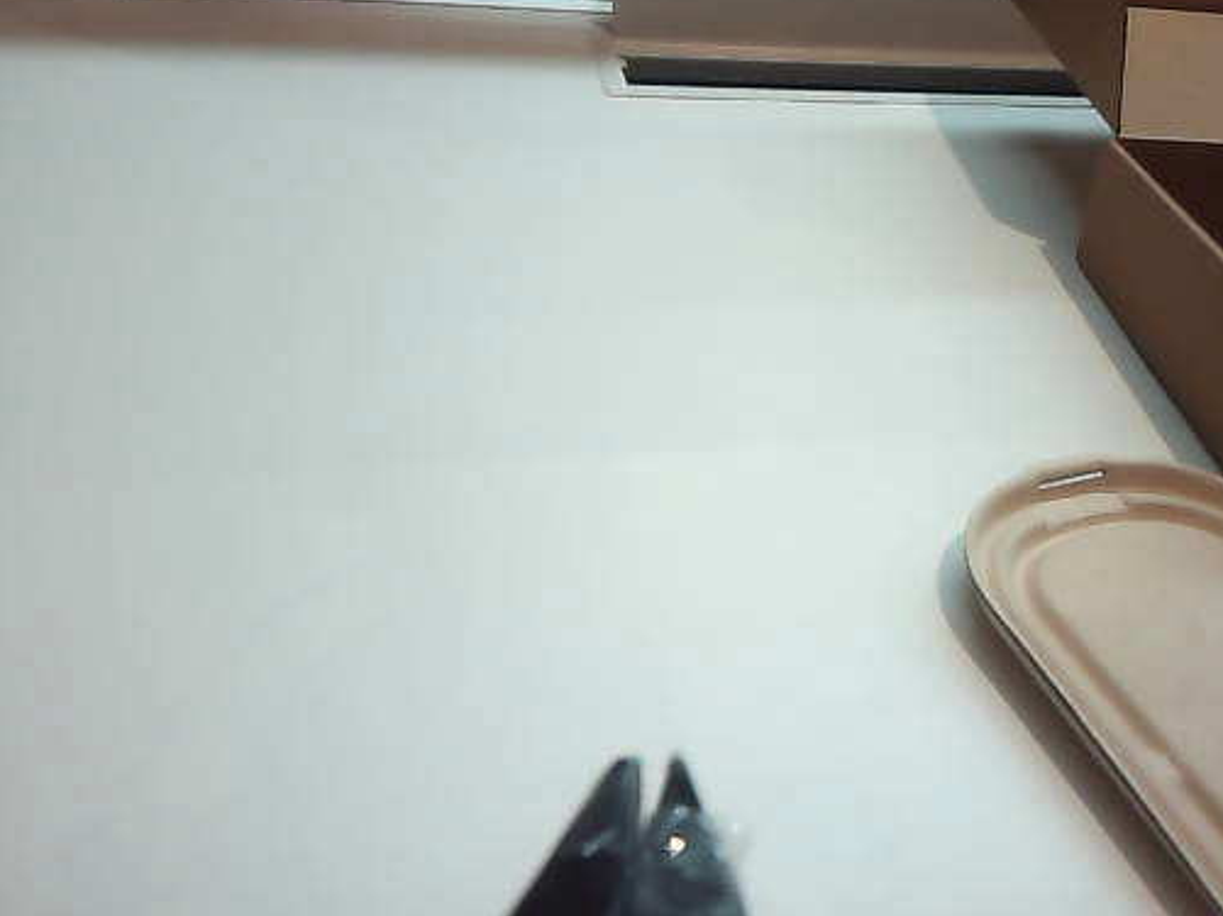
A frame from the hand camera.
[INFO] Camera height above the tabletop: 24.0 cm.
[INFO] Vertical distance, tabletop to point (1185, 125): 6.4 cm.
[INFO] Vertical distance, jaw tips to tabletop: 15.6 cm.
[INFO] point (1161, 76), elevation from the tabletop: 6.8 cm.
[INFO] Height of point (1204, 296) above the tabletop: 4.6 cm.
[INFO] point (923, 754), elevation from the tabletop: 0.0 cm.
